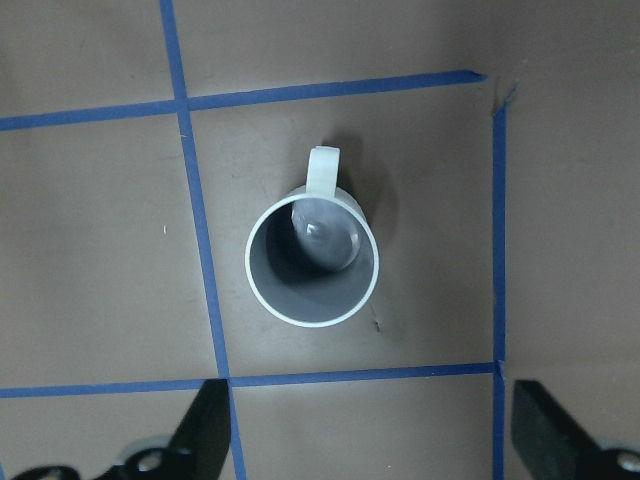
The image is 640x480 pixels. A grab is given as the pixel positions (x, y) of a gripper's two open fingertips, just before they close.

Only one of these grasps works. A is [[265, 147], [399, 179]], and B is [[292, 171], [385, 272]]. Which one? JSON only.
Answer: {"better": "B", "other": "off_balance"}

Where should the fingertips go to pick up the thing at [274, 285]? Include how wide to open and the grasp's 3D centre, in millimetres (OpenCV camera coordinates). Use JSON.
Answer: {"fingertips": [[248, 221], [388, 248]], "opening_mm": 90, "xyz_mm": [-2, -4, 293]}

